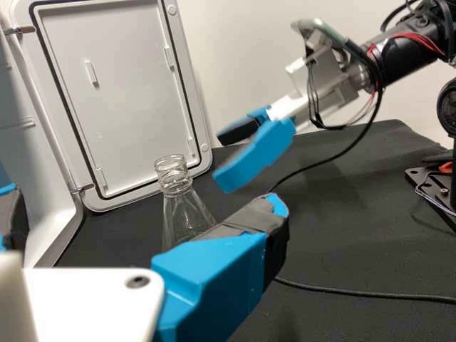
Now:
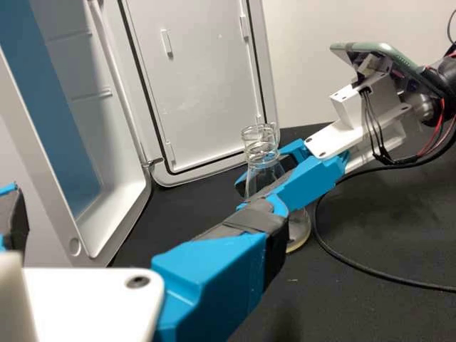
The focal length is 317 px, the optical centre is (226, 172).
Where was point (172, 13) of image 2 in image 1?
[95, 46]
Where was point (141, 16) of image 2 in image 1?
[63, 49]
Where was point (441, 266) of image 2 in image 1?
[327, 271]
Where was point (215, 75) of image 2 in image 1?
[143, 102]
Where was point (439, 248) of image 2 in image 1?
[328, 255]
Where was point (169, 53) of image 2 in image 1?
[95, 82]
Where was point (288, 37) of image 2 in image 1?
[215, 64]
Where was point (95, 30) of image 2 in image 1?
[15, 64]
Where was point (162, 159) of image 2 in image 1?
[93, 185]
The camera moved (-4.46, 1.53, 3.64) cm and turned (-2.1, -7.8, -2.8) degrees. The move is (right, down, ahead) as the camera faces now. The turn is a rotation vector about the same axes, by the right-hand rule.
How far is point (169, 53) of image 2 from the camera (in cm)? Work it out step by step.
Same point in image 1: (95, 82)
Lens distortion: small
Corrected for the turn = (95, 82) rotated by (2.1, 7.8, 2.8) degrees = (147, 69)
Disparity in x = 147 - 169 = -22 px
Pixels from centre = 147 - 226 = -79 px
Depth = (focal length × move right - pixels from centre × move ahead) / disparity = (317 × (-4.46) - (-79) × 3.64) / (-22) = (-1413.82 - (-287.56)) / (-22) = -1126.26 / (-22) = 51.2 cm
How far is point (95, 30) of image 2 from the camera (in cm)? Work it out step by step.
Same point in image 1: (15, 64)
Lens distortion: too large to triangulate
Depth ≈ 46.4 cm
